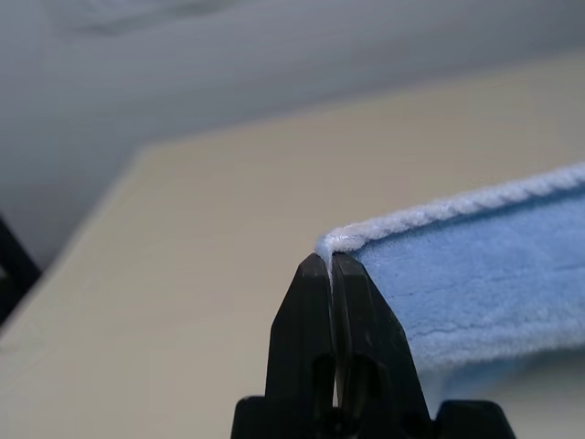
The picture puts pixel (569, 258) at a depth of 146 millimeters.
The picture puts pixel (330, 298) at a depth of 89 millimeters.
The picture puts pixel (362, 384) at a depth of 74 millimeters.
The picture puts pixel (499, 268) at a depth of 144 millimeters.
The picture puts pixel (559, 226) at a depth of 151 millimeters.
